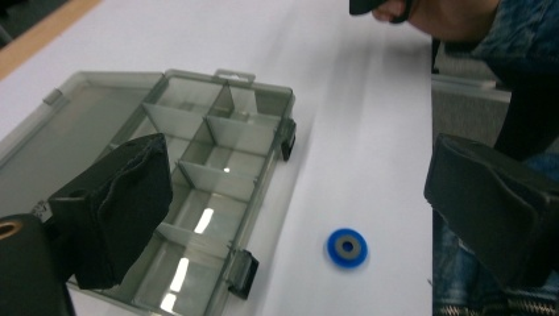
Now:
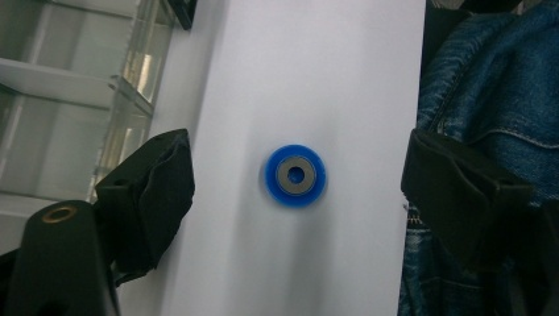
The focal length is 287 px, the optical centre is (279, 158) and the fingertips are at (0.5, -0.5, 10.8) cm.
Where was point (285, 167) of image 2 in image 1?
[340, 240]
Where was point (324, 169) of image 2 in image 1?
[367, 246]
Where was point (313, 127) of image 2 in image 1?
[359, 219]
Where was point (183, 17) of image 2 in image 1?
[285, 154]
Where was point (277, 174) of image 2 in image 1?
[335, 244]
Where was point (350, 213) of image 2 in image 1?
[386, 280]
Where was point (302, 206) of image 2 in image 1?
[351, 267]
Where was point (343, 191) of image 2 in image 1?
[381, 264]
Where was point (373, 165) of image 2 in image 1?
[402, 249]
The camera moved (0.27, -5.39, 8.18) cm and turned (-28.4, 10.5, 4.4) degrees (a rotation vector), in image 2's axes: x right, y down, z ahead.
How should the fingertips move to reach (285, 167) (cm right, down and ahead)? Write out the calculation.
In image 1: (340, 240)
Lens distortion: small
Without the rotation = (340, 240) rotated by (28.4, -10.5, -4.4) degrees = (286, 91)
Parallax in y = 91 - 167 = -76 px
Pixels from centre = 91 - 158 = -67 px
Depth = (focal length × move down - pixels from centre × move ahead) / parallax = (287 × (-5.39) - (-67) × 8.18) / (-76) = (-1546.93 - (-548.06)) / (-76) = -998.87 / (-76) = 13.1 cm
Right of the camera = (x - centre x) × depth / focal length = (285 - 279) × 13.1 / 287 = 0.3 cm
Down from the camera = (y - centre y) × depth / focal length = (167 - 158) × 13.1 / 287 = 0.4 cm
Offset = (right, down, depth) - fingertips = (0.3, 0.4, 13.1) - (0.5, -0.5, 10.8) = (-0.2, 0.9, 2.3) cm
If I closed now, would that point be between the fingertips? no
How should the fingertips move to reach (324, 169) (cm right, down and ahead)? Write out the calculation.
In image 1: (367, 246)
Lens distortion: small
Without the rotation = (367, 246) rotated by (28.4, -10.5, -4.4) degrees = (311, 95)
Parallax in y = 95 - 169 = -74 px
Pixels from centre = 95 - 158 = -63 px
Depth = (focal length × move down - pixels from centre × move ahead) / parallax = (287 × (-5.39) - (-63) × 8.18) / (-74) = (-1546.93 - (-515.34)) / (-74) = -1031.59 / (-74) = 13.9 cm
Right of the camera = (x - centre x) × depth / focal length = (324 - 279) × 13.9 / 287 = 2.2 cm
Down from the camera = (y - centre y) × depth / focal length = (169 - 158) × 13.9 / 287 = 0.5 cm
Offset = (right, down, depth) - fingertips = (2.2, 0.5, 13.9) - (0.5, -0.5, 10.8) = (1.7, 1.0, 3.1) cm
If I closed now, would that point be between the fingertips? no
